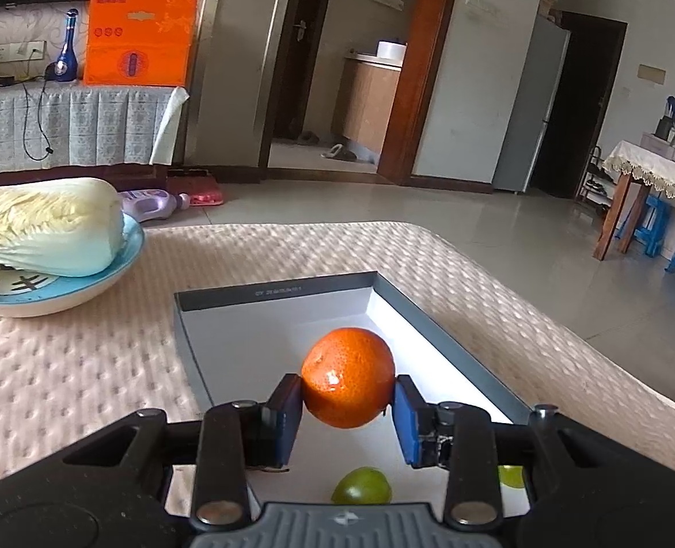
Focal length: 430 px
<question>What's the depth to point <273, 448>?</question>
<answer>Around 10cm.</answer>
<question>At which pixel can you see the orange mandarin, and how far away, in cm?</question>
<answer><348, 377>, 14cm</answer>
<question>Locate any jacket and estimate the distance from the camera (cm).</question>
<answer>I don't see any jacket in this image.</answer>
<question>I need the actual distance from point <636, 10> to point <624, 77>, not the on-screen one.</question>
<answer>Close to 79cm.</answer>
<question>Point to a green fruit, then give the depth in cm.</question>
<answer><362, 486>, 19cm</answer>
<question>Where in the image do you see a shallow grey-walled tray, and how far from the camera (in cm)?</question>
<answer><460, 355>, 29cm</answer>
